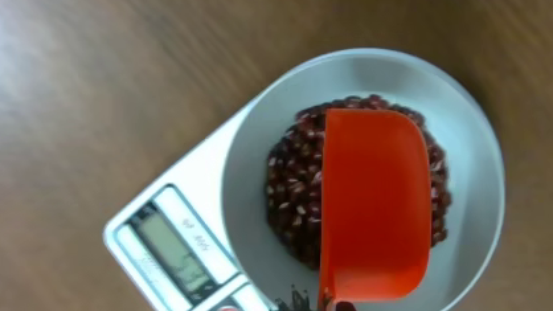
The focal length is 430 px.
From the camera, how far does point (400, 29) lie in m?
0.255

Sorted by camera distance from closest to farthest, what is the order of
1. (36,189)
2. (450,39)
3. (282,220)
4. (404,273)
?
(404,273) → (282,220) → (450,39) → (36,189)

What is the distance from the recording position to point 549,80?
23.7cm

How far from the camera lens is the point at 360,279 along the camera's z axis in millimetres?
103

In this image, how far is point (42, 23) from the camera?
300 millimetres

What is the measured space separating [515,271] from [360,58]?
0.545 ft

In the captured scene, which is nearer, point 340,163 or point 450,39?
point 340,163

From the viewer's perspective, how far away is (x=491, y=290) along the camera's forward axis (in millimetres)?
244

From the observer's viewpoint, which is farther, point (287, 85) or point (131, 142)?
point (131, 142)

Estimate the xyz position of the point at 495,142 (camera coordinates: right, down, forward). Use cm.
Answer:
(11.2, -0.7, 20.8)

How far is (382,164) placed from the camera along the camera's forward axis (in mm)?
106

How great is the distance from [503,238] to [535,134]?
0.215 ft

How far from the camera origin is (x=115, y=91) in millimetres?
291

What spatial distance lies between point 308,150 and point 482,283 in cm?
13.9

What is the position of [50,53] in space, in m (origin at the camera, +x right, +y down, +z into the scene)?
(-0.145, -0.066, 0.299)

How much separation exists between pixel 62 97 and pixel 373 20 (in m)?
0.206

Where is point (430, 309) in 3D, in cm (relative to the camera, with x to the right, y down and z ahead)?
(6.6, 6.6, 17.7)

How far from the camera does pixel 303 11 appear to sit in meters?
0.266

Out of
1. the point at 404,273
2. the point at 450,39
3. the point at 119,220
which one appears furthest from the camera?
the point at 119,220

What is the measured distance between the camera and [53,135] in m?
0.300

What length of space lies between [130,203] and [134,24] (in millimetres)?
114

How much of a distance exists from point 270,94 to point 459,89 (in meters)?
0.100
